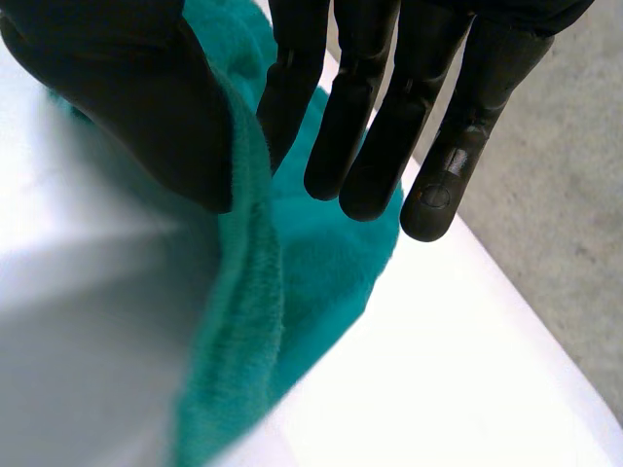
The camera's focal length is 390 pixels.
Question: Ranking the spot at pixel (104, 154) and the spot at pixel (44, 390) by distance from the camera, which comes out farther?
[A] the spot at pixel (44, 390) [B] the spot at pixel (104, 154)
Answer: B

